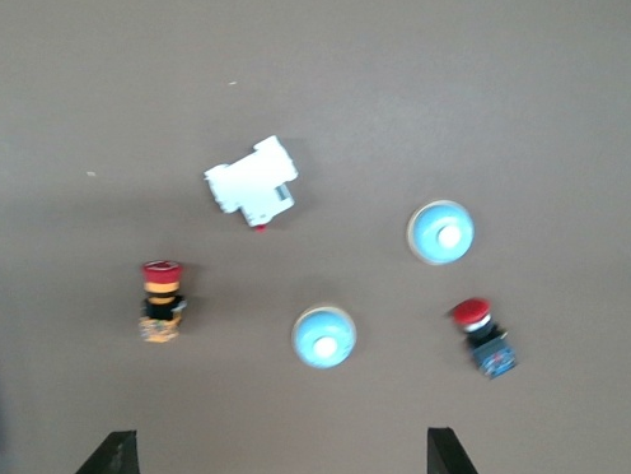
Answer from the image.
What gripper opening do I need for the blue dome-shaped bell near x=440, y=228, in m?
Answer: About 0.064 m
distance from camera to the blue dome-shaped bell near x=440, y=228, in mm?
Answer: About 476 mm
